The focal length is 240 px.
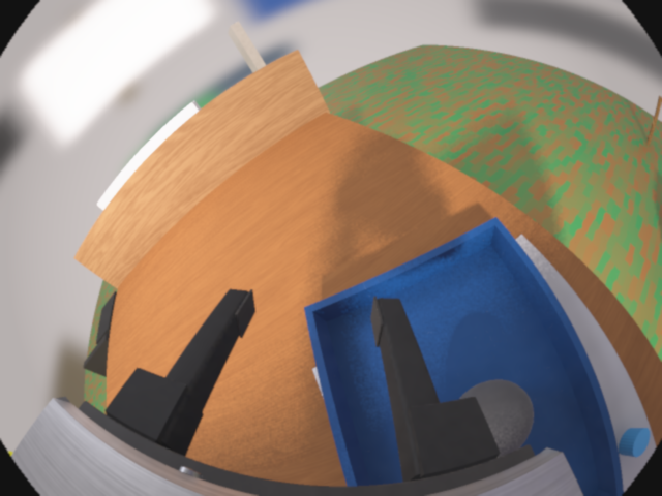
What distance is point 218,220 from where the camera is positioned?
47.5 centimetres

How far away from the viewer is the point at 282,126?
0.57m

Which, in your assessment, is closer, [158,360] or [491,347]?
[491,347]

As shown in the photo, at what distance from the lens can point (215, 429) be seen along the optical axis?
0.21 m

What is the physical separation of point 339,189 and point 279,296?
0.612 feet

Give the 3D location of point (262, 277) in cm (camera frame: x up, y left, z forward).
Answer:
(-4.2, 9.7, 32.4)

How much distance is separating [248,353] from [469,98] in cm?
272.3

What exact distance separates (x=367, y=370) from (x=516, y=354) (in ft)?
0.45

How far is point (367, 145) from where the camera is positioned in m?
0.41

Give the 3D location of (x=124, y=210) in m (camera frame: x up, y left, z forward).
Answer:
(0.106, 0.579, 0.484)

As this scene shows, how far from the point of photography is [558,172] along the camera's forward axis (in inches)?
39.36

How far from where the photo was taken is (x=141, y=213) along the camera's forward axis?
1.698 feet

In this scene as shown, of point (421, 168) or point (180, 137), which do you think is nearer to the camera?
point (421, 168)

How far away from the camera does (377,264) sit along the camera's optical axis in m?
0.27

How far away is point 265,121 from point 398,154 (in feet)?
1.25

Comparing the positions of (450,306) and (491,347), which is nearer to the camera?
(491,347)

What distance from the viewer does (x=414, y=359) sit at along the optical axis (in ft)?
0.25
